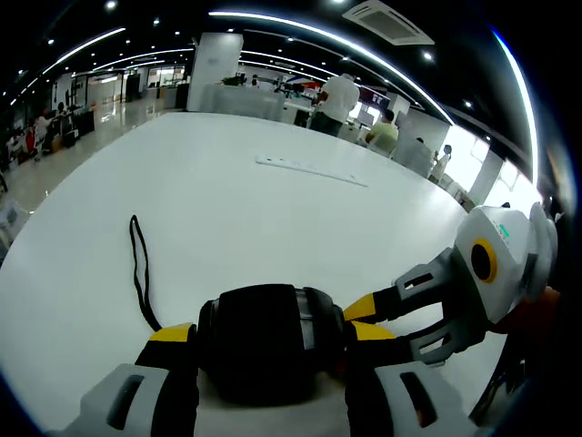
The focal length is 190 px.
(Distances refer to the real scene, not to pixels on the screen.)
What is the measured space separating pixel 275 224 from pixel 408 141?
57.31 inches

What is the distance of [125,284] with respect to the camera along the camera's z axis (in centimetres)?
13.4

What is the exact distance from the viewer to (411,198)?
46.8cm

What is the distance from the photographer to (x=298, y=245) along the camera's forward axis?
0.740 feet

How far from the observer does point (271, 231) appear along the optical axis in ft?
0.763

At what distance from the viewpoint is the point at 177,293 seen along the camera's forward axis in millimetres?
148

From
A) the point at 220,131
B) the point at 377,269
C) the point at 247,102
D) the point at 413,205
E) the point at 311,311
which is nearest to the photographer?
the point at 311,311

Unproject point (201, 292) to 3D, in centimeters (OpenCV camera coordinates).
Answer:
(-7.3, 5.5, 15.5)

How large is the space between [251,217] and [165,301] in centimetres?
14.5

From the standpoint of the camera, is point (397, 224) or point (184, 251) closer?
point (184, 251)

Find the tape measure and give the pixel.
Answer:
(265,350)

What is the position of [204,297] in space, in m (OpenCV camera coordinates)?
(-0.069, 0.058, 0.153)

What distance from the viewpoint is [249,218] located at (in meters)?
0.240

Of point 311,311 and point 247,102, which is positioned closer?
point 311,311

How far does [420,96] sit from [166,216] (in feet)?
21.555

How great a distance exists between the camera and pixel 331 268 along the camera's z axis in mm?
211

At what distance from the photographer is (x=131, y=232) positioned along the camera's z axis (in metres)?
0.177

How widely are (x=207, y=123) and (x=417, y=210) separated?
0.712 metres
